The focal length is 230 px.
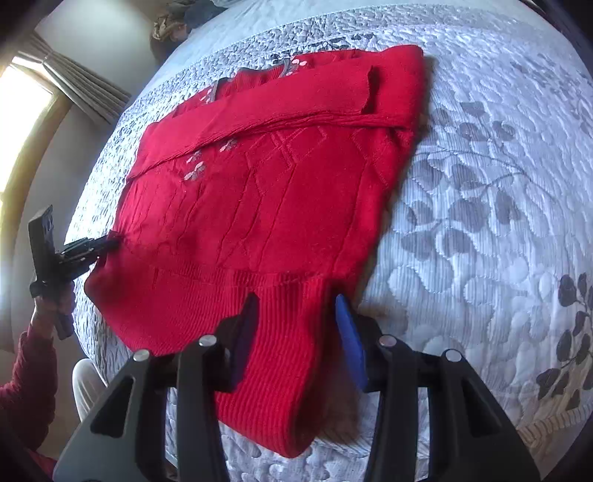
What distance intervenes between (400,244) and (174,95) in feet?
2.005

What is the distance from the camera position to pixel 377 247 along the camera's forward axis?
14.0 cm

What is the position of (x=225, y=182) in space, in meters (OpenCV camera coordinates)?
(-0.073, -0.063, 0.218)

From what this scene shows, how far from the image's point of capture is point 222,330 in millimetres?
88

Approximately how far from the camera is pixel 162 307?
18.9cm

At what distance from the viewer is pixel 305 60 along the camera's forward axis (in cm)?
25.0

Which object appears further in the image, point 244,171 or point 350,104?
point 244,171

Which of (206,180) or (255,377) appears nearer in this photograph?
(255,377)

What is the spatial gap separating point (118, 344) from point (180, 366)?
27.9 centimetres

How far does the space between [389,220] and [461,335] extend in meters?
0.088

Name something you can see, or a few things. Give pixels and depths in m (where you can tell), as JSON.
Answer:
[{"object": "sweater", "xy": [282, 208], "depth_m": 0.178}, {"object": "quilt", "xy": [500, 156]}, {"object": "blown-out window", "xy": [22, 122]}]

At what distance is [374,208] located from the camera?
5.71 inches

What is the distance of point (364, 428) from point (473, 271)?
0.382 feet

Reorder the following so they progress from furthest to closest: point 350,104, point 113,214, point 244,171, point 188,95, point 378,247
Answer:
1. point 188,95
2. point 113,214
3. point 244,171
4. point 350,104
5. point 378,247

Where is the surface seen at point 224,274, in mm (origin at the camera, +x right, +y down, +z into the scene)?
(-59, 25, 179)

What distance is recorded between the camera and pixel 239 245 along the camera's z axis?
0.183 metres

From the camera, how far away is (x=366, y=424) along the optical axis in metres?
0.102

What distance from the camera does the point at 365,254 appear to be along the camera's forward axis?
5.52 inches
